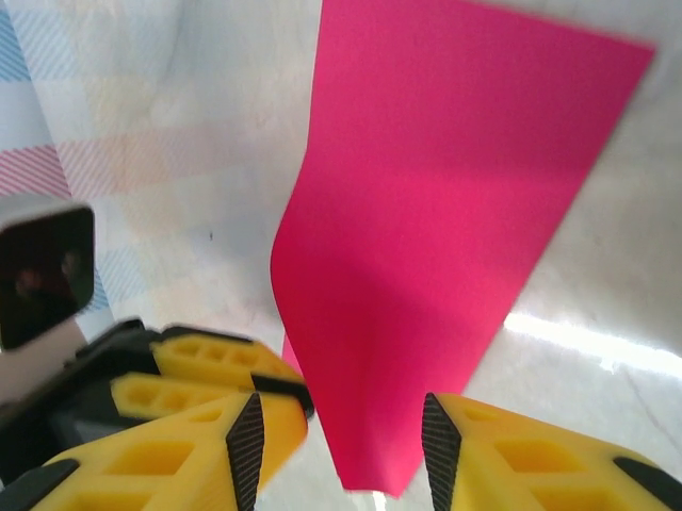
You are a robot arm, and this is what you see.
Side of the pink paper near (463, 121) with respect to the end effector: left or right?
Right.
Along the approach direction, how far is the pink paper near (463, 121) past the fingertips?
~1.9 inches.
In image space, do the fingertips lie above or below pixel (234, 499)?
Above.
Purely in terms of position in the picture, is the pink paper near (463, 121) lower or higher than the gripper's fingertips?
Higher.
